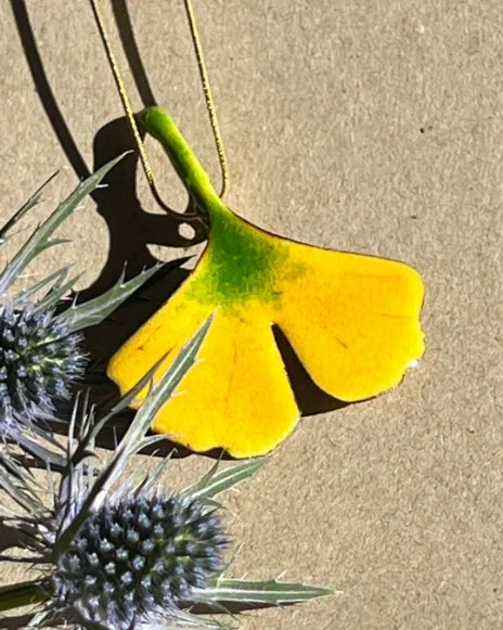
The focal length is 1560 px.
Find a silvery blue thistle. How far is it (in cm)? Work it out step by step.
Location: (138, 563)
Edge pixels: (51, 602), (218, 524)
Apparent size = √((218 - 51)² + (602 - 524)²) = 184 px
Physical size ≈ 2.1 cm
Distance from the camera = focal length · physical size / apparent size = 1560 · 2.1 / 184 = 17.8 cm
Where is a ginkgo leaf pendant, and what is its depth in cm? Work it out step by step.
Location: (245, 309)
Edge pixels: (147, 322), (421, 332)
Apparent size = √((421 - 147)² + (332 - 322)²) = 274 px
Physical size ≈ 3.5 cm
Distance from the camera = focal length · physical size / apparent size = 1560 · 3.5 / 274 = 19.9 cm
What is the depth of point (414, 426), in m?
0.21
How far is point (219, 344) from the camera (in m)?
0.20
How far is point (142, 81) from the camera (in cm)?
20.9
